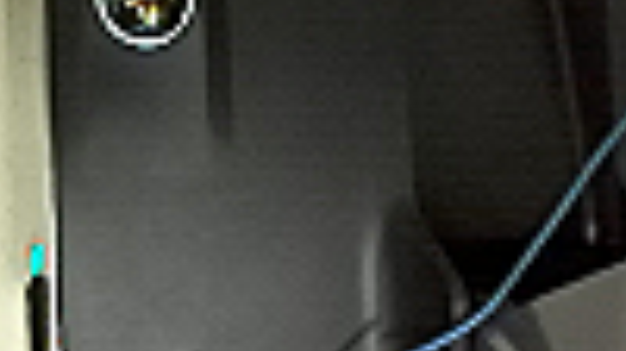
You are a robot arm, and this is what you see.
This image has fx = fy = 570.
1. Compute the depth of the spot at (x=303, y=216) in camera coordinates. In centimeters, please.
35.1 centimeters.
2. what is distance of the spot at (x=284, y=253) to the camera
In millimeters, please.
348 millimeters.
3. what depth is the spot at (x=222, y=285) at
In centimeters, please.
33.7 centimeters.
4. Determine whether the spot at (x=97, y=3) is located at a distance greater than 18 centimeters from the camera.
Yes.
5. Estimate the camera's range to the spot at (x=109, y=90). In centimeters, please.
30.7 centimeters.
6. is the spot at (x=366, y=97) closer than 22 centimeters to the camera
No.
